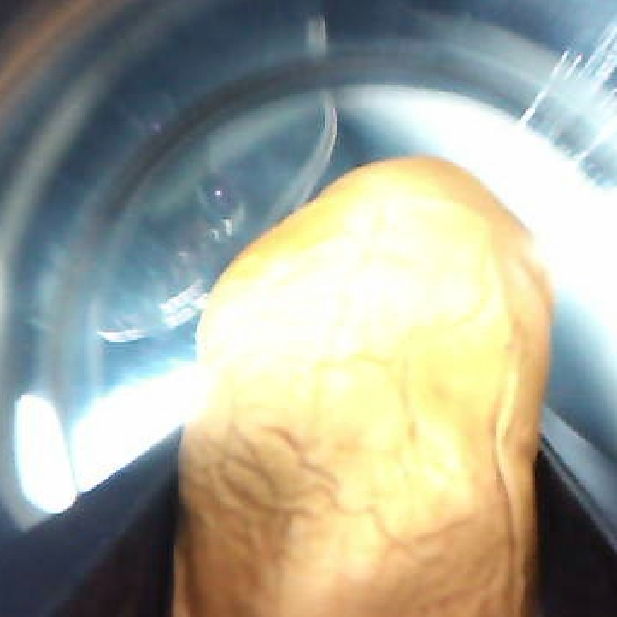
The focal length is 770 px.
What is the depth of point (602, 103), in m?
0.15
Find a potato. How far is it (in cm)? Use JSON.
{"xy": [361, 445], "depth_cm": 8.6}
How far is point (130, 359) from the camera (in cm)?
16.5
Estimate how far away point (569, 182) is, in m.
0.16
